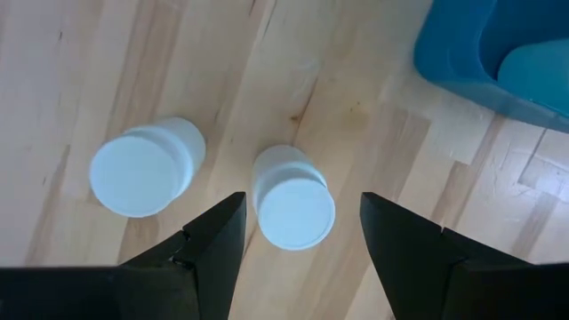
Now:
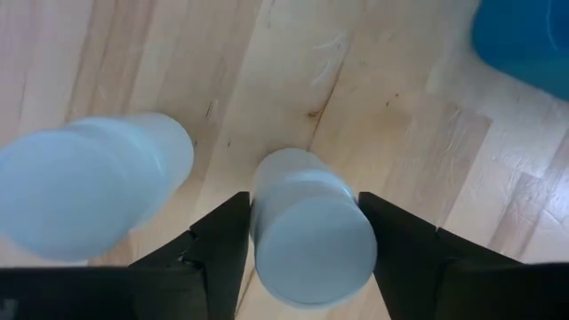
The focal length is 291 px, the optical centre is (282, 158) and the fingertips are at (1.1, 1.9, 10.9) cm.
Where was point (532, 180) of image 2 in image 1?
[463, 166]
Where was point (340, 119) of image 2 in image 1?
[315, 121]
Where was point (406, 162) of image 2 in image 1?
[366, 154]
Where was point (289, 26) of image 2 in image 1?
[278, 50]
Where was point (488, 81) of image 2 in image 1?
[427, 92]
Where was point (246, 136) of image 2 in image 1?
[245, 134]
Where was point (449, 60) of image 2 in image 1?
[397, 77]
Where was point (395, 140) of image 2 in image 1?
[357, 138]
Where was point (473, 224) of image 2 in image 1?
[420, 199]
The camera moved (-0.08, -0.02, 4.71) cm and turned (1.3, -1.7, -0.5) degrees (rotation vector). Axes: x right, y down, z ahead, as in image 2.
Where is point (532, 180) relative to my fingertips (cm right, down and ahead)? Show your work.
Match in image 1: (463, 166)
Lens distortion: small
Corrected for the turn = (463, 166) rotated by (-1.3, 1.7, 0.5) degrees = (475, 174)
Disparity in x = 475 − 532 = -57 px
Pixels from centre = 475 − 282 = 193 px
Depth = (focal length × move right − pixels from centre × move ahead) ÷ disparity = (291 × (-0.08) − 193 × 4.71) ÷ (-57) = (-23.28 − 909.03) ÷ (-57) = -932.31 ÷ (-57) = 16.4 cm
Right of the camera ≈ 14.4 cm
Down from the camera ≈ 1.2 cm
From the fingertips = (right, down, depth) − fingertips = (14.4, 1.2, 16.4) − (1.1, 1.9, 10.9) = (13.3, -0.7, 5.5) cm
Between the fingers? no
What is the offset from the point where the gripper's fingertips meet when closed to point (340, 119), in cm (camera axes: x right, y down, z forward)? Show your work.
Match in image 1: (315, 121)
Lens distortion: small
Corrected for the turn = (315, 121) rotated by (-1.3, 1.7, 0.5) degrees = (324, 128)
Disparity in x = 324 − 340 = -16 px
Pixels from centre = 324 − 282 = 42 px
Depth = (focal length × move right − pixels from centre × move ahead) ÷ disparity = (291 × (-0.08) − 42 × 4.71) ÷ (-16) = (-23.28 − 197.82) ÷ (-16) = -221.1 ÷ (-16) = 13.8 cm
Right of the camera = (x − centre x) × depth ÷ focal length = (340 − 282) × 13.8 ÷ 291 = 2.8 cm
Down from the camera = (y − centre y) × depth ÷ focal length = (119 − 158) × 13.8 ÷ 291 = -1.8 cm
From the fingertips = (right, down, depth) − fingertips = (2.8, -1.8, 13.8) − (1.1, 1.9, 10.9) = (1.7, -3.7, 2.9) cm
Between the fingers? no
